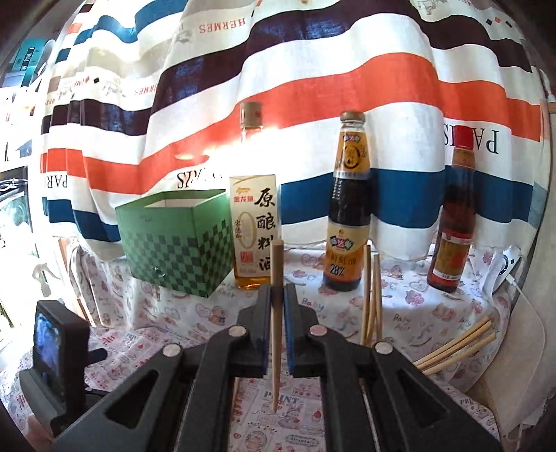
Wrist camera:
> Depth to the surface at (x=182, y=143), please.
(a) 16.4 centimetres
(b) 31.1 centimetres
b
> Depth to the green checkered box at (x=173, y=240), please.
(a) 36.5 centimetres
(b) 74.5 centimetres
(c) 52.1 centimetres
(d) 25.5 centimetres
d
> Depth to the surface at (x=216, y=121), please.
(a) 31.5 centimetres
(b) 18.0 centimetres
a
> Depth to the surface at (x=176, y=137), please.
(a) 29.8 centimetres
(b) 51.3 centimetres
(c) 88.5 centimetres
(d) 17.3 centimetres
a
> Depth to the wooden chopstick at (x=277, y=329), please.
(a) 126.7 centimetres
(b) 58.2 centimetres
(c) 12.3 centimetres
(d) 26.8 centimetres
c
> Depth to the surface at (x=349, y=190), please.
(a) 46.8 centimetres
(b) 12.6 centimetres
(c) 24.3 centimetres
c
